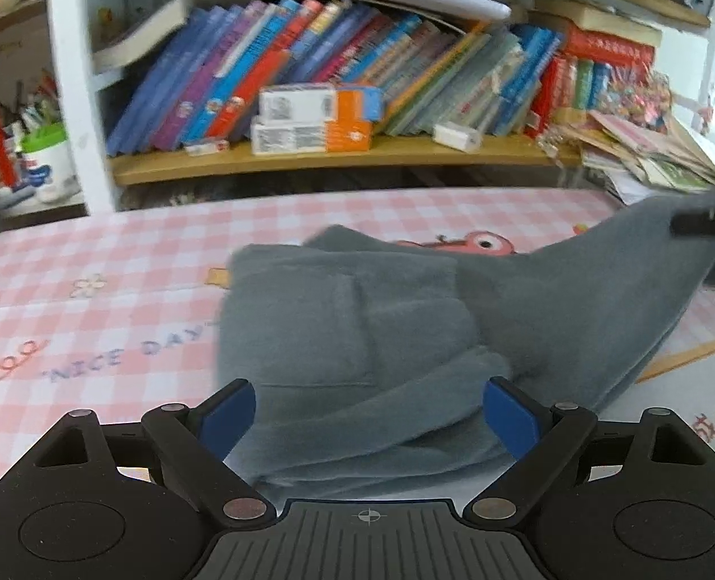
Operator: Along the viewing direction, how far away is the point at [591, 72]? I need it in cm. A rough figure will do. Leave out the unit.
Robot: 61
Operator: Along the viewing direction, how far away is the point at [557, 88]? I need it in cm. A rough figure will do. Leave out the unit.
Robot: 56
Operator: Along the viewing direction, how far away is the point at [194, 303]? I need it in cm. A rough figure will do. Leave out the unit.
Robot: 34
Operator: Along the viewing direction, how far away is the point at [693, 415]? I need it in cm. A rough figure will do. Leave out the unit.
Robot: 25
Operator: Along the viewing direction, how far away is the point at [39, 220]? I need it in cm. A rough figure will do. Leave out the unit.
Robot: 52
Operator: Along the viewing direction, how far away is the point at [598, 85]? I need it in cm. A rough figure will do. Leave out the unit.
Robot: 62
